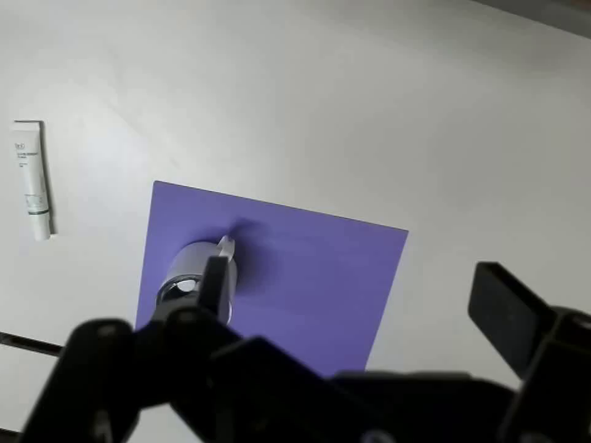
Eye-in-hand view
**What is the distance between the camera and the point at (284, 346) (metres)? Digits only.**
0.631

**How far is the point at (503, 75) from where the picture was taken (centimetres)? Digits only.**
52.3

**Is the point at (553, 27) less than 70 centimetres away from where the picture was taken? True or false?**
True.

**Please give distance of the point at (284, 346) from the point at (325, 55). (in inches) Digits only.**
15.1

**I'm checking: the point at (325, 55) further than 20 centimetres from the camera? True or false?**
True.

